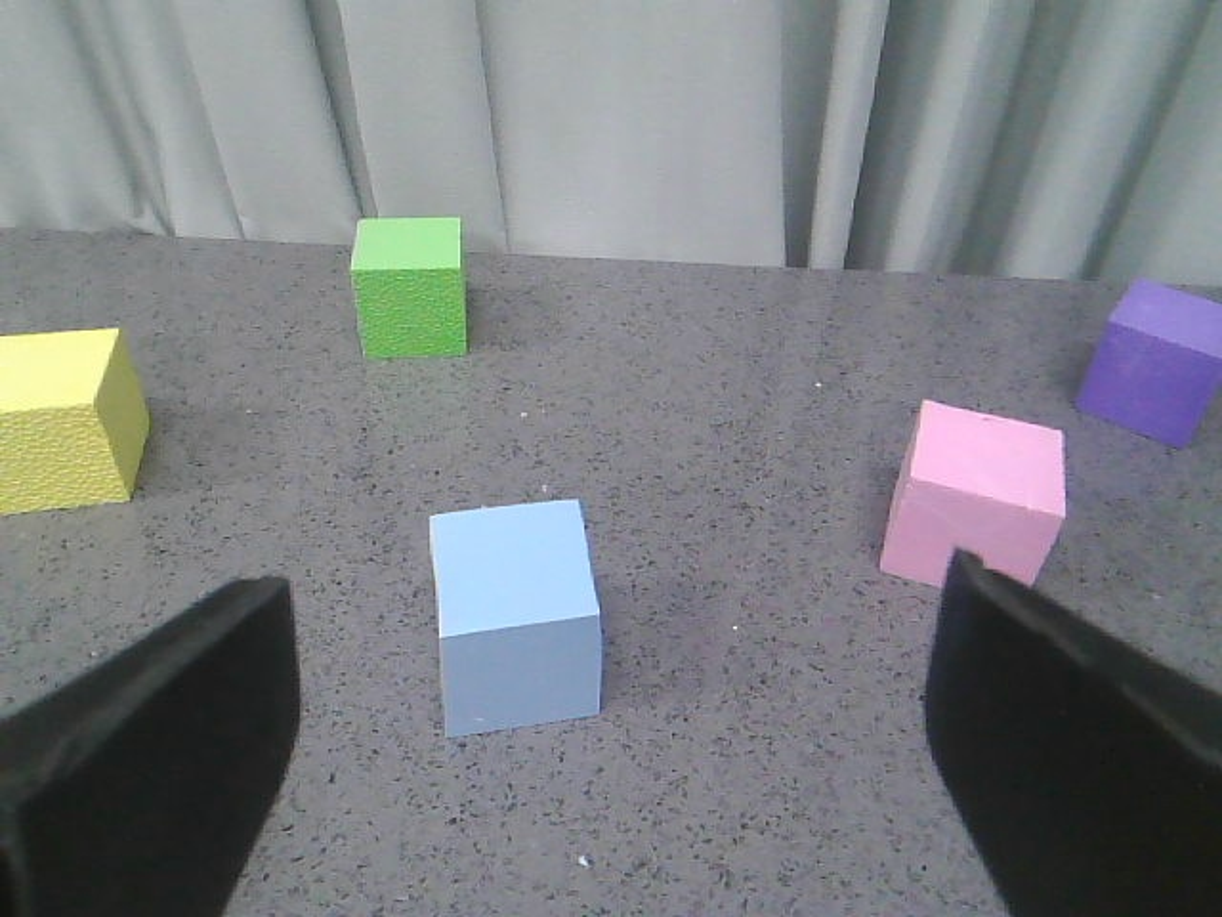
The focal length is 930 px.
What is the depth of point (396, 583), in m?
0.42
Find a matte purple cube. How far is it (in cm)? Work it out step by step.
Pixel: (1156, 367)
Endpoints: (1134, 429), (1187, 294)
Size in pixels = √((1187 − 1134)² + (429 − 294)²) = 145 px
Actual size ≈ 8.0 cm
Depth = focal length × actual size ÷ size in pixels = 930 × 8.0 ÷ 145 = 51.3 cm
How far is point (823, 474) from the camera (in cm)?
48.6
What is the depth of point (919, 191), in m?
0.64
